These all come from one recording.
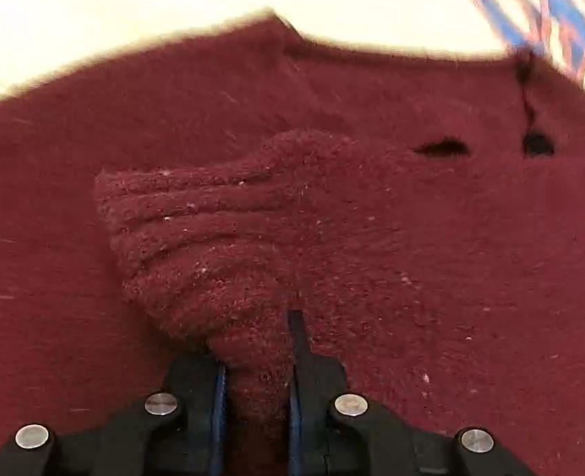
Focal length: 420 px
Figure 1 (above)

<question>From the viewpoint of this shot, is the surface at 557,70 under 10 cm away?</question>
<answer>no</answer>
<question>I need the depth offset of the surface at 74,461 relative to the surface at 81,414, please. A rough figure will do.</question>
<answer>about -6 cm</answer>
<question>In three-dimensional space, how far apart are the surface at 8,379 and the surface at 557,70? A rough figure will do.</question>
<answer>about 33 cm</answer>
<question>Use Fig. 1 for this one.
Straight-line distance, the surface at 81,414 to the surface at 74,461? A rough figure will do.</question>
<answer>about 6 cm</answer>
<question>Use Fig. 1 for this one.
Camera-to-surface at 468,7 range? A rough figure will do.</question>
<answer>about 24 cm</answer>
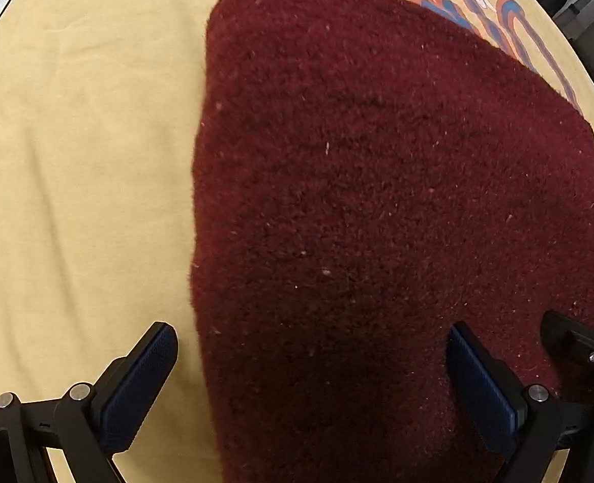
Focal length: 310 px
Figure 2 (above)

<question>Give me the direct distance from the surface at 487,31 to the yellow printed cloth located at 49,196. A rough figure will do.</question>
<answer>about 38 cm</answer>
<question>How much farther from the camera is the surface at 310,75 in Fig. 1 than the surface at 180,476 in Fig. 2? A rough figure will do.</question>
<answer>7 cm</answer>
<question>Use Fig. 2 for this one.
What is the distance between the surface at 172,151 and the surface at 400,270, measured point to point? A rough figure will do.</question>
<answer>about 11 cm</answer>
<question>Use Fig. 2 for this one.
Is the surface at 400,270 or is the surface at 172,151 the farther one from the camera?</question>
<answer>the surface at 172,151</answer>
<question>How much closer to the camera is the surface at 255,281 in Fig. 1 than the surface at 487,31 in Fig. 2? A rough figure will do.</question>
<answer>10 cm</answer>
